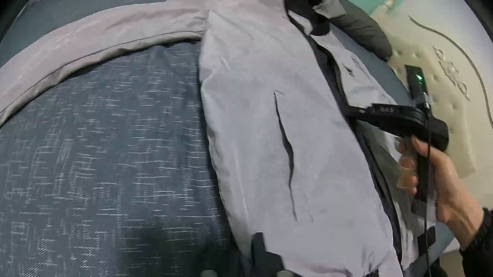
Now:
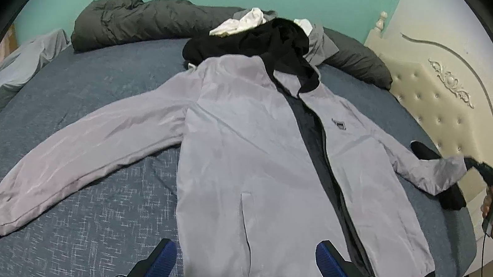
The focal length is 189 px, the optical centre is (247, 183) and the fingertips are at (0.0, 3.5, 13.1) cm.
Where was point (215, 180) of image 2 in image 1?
[245, 71]
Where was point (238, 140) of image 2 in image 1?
[263, 48]
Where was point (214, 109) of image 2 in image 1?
[235, 19]
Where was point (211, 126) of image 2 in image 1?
[235, 29]
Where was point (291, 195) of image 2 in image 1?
[318, 110]
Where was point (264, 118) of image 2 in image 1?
[284, 40]
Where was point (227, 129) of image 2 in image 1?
[251, 37]
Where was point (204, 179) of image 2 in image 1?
[233, 66]
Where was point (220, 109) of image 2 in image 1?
[242, 21]
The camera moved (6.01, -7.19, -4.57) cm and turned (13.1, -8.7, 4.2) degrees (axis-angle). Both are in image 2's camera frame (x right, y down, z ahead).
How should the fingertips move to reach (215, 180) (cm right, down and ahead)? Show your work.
Match in image 1: (245, 71)
Lens distortion: too large to triangulate
Estimated depth ≈ 24.8 cm
Right of the camera = (x - centre x) * depth / focal length = (215 - 247) * 24.8 / 189 = -4.2 cm
Down from the camera = (y - centre y) * depth / focal length = (180 - 183) * 24.8 / 189 = -0.4 cm
Offset = (right, down, depth) - fingertips = (-4.2, -0.4, 24.8) - (0.0, 3.5, 13.1) = (-4.2, -3.9, 11.7) cm
Would closing now pinch that exact spot? no
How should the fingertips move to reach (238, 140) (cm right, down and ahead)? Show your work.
Match in image 1: (263, 48)
Lens distortion: noticeable, but triangulation still works here
With the camera's turn undone = (263, 48) rotated by (-13.1, 8.7, -4.2) degrees = (281, 101)
Disparity in x = 281 - 238 = 43 px
Pixels from centre = 281 - 247 = 34 px
Depth = (focal length * move right - pixels from centre * move ahead) / disparity = (189 * 6.01 - 34 * (-4.57)) / 43 = (1135.89 - (-155.38)) / 43 = 1291.27 / 43 = 30.0 cm
Right of the camera = (x - centre x) * depth / focal length = (238 - 247) * 30.0 / 189 = -1.4 cm
Down from the camera = (y - centre y) * depth / focal length = (140 - 183) * 30.0 / 189 = -6.8 cm
Offset = (right, down, depth) - fingertips = (-1.4, -6.8, 30.0) - (0.0, 3.5, 13.1) = (-1.4, -10.3, 16.9) cm
Would closing now pinch that exact spot? no
